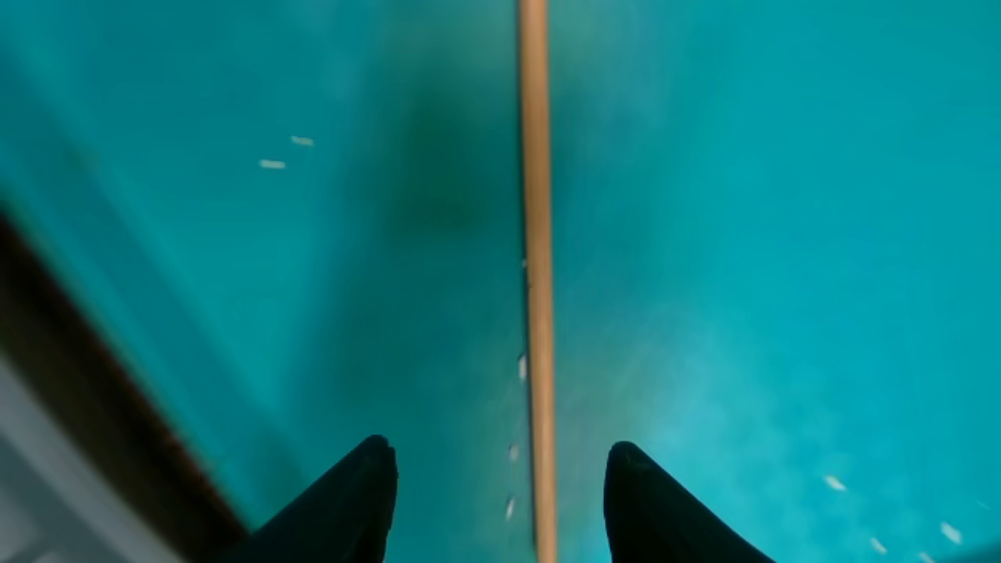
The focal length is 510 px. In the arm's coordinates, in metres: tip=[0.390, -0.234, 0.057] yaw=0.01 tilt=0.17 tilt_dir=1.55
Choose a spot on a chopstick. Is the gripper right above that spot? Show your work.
Chopstick: pixel (534, 282)
Going straight down, the gripper lands at: (498, 351)
Offset right in the image ≈ 0.009 m
Offset up in the image ≈ 0.021 m
Image right, in the arm's axes = (cos(yaw), sin(yaw)) = (cos(0.01), sin(0.01)) = (1.000, 0.010)
Image up, in the arm's axes = (-sin(yaw), cos(yaw)) = (-0.010, 1.000)
Move = offset right * image right + offset up * image up = 0.009 * (1.000, 0.010) + 0.021 * (-0.010, 1.000) = (0.009, 0.021) m
New position = tip + move = (0.390, -0.234) + (0.009, 0.021) = (0.399, -0.213) m
Length of the move = sqrt(0.009^2 + 0.021^2) = 0.023 m
Lined up (within 0.02 m)? 0.023 >= 0.02, so no
